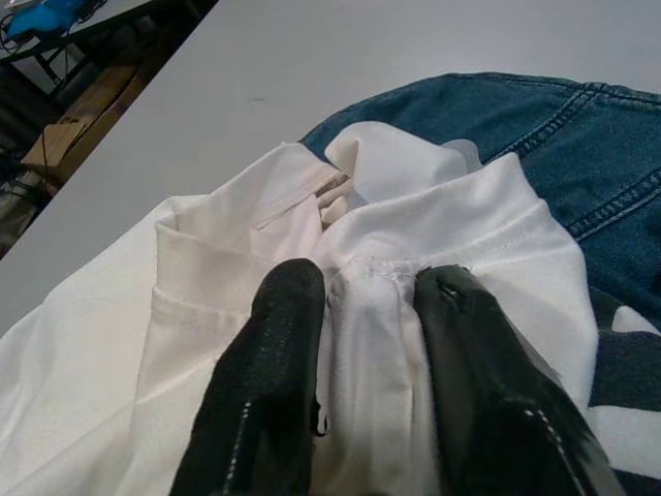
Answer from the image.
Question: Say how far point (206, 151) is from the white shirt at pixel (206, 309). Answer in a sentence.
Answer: Measured in 3D, the distance from point (206, 151) to the white shirt at pixel (206, 309) is 322 millimetres.

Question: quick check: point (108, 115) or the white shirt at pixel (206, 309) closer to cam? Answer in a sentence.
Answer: Depth-wise, of point (108, 115) and the white shirt at pixel (206, 309), the nearer is the white shirt at pixel (206, 309).

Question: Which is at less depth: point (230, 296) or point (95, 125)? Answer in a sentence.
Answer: Depth-wise, of point (230, 296) and point (95, 125), the nearer is point (230, 296).

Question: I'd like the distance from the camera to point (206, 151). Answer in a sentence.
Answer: The depth of point (206, 151) is 403 millimetres.

